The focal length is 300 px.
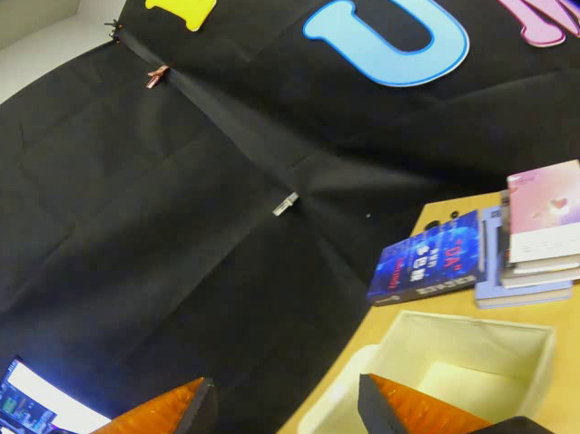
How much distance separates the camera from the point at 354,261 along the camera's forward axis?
105.8cm

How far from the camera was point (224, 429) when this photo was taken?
2.278ft

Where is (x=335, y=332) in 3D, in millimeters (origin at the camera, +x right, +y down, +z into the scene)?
(162, 461, 957)

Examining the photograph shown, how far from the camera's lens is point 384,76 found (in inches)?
23.85

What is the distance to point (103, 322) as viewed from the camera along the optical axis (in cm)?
65.8

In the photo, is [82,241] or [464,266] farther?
[82,241]

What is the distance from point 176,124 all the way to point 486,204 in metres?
0.974

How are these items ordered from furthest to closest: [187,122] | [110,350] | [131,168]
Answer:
[187,122]
[131,168]
[110,350]

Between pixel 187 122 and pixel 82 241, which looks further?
pixel 187 122

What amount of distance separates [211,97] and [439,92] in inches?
28.73

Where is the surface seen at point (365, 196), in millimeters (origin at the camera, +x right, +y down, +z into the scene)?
(242, -82, 942)

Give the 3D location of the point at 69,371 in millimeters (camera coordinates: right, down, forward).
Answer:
(-631, 464, 553)

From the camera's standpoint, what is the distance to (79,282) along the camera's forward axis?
2.166 ft

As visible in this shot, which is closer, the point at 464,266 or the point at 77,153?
the point at 464,266

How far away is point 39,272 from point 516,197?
1.146m

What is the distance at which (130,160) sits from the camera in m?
0.831

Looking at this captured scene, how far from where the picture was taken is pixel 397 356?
32.2cm

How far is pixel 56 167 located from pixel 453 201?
1183 millimetres

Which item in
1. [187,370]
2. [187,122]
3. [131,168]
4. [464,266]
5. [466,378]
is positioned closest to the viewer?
[466,378]

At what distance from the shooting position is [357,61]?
1.999 feet

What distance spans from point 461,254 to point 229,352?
0.712 m

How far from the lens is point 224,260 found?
34.58 inches

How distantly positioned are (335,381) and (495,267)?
1.263ft
